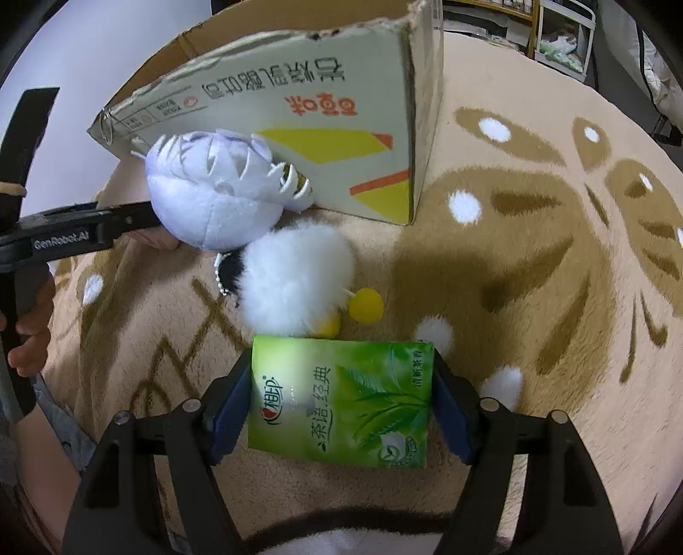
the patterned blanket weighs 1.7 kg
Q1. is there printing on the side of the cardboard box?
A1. yes, there is

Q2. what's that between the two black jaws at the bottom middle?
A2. it's a green tissue pack with a leafy design on it.

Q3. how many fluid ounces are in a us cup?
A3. there are 8 fluid ounces in a us cup.

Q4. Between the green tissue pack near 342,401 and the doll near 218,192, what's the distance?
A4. It's about 8.5 cm.

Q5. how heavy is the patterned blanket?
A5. 1.7 kg

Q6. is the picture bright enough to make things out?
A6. yes, it's lit well enough to see the main objects clearly.

